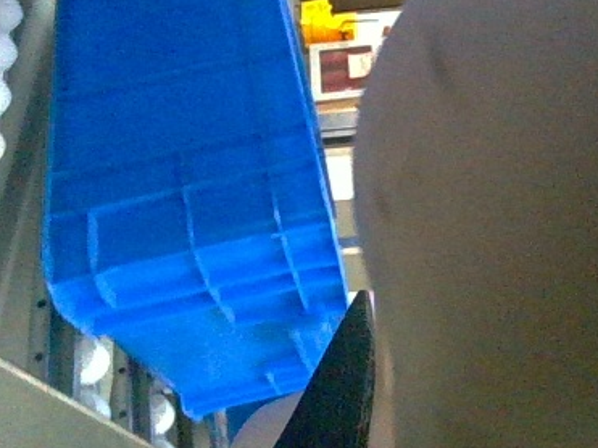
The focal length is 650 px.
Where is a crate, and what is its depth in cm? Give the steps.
Position in the image: (182, 118)
Edges: (52, 105), (299, 60)
Size in pixels = √((299 − 52)² + (105 − 60)²) = 251 px
Real size ≈ 15.3 cm
Distance = focal length × real size / size in pixels = 650 × 15.3 / 251 = 39.6 cm
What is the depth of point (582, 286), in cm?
5.3
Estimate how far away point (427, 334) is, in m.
0.062
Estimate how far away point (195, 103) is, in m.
0.400
